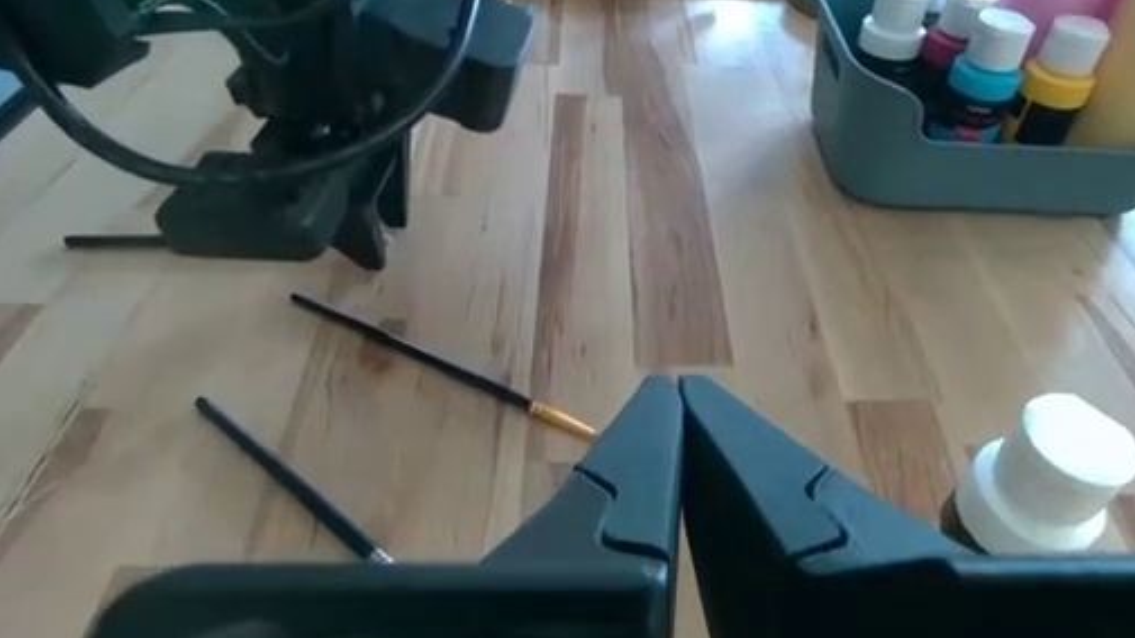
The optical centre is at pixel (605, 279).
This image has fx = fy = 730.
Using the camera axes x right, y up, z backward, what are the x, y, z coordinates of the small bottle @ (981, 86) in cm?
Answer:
(18.3, 9.6, -36.6)
